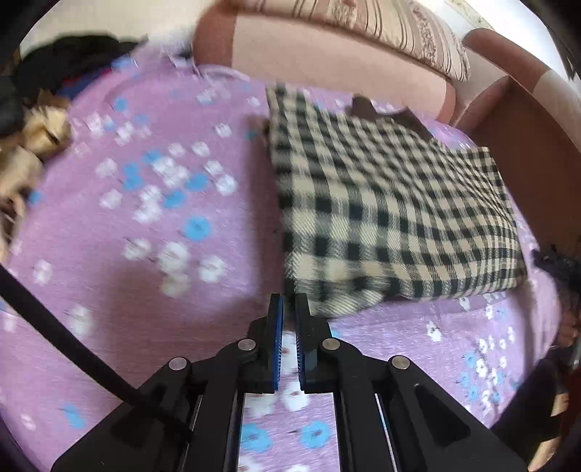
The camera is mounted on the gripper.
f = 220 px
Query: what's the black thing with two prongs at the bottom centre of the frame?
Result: It's the robot's or handheld device's gripper.
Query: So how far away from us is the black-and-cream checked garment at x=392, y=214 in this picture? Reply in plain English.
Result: Its depth is about 178 millimeters.
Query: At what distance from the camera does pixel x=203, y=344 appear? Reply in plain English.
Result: About 132 millimeters.
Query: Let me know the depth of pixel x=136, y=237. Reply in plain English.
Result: About 158 millimeters from the camera.
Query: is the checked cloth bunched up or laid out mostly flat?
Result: Laid out mostly flat
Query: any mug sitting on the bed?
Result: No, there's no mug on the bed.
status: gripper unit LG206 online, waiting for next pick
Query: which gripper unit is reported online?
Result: Gripper unit LG206 is online.
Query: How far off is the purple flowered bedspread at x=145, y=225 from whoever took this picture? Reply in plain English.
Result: Its depth is about 165 millimeters.
